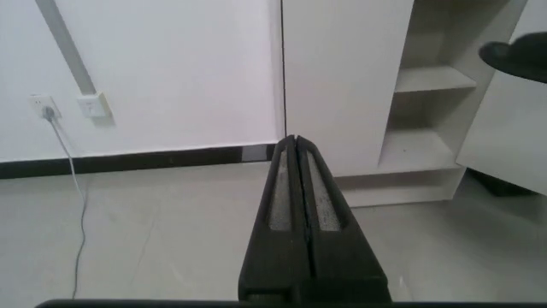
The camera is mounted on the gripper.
How far away does pixel column 519, row 204 sit from the point where this was shot?
0.726 m
Given pixel column 431, row 142 and pixel column 316, row 129, return the one farther from the camera.
pixel column 431, row 142
I'd like the distance from the camera to pixel column 91, row 95.
0.728 m
Estimate the true distance between pixel column 500, row 216 and pixel column 167, row 100.
0.925 m
Compute the norm of the vector from pixel column 519, row 204 to pixel column 285, row 81.
0.716 m
distance from camera to pixel column 167, row 100?
0.761 m
Is pixel column 500, row 216 more than 1 m from where the picture was taken? Write 1 for yes and 0 for no.
0
